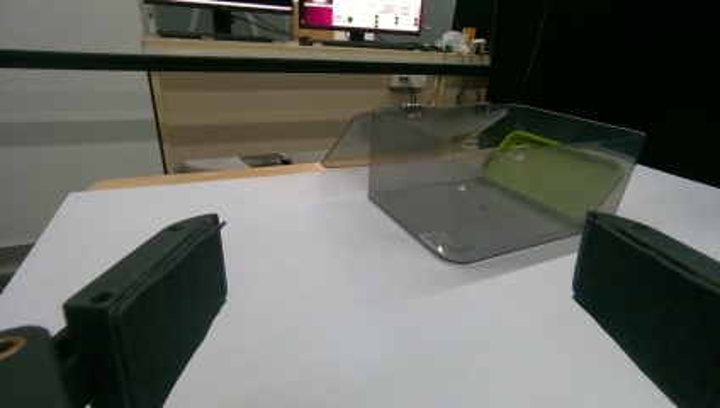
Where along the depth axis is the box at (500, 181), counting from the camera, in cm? 28.4 cm
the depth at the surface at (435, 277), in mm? 288 mm
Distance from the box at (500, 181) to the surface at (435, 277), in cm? 9.0 cm
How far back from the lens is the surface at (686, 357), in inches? 2.6 in
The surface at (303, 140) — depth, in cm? 155.6 cm
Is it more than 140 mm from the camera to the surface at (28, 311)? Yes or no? yes
